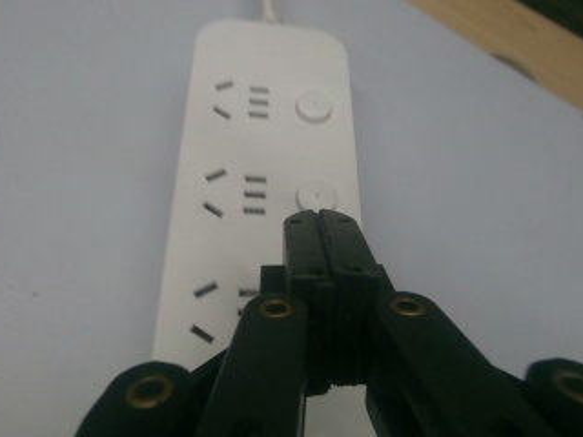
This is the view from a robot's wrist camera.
The distance of the strip at <252, 144> from the point at <175, 223> is about 4 centimeters.
The scene depth at the strip at <252, 144> is 15 centimeters.
The scene depth at the point at <255, 152> is 15 centimeters.
